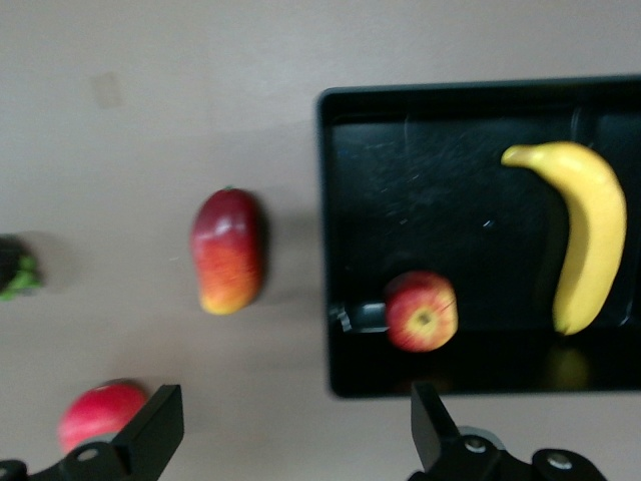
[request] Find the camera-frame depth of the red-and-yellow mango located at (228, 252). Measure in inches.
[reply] 13.2 in
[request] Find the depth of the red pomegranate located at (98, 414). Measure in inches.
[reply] 15.1 in
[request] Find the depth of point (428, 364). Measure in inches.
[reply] 14.0 in
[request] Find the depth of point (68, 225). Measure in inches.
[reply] 15.3 in
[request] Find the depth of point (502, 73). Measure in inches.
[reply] 13.5 in
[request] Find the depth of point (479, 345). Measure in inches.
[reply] 14.9 in
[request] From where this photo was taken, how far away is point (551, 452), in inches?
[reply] 3.9 in
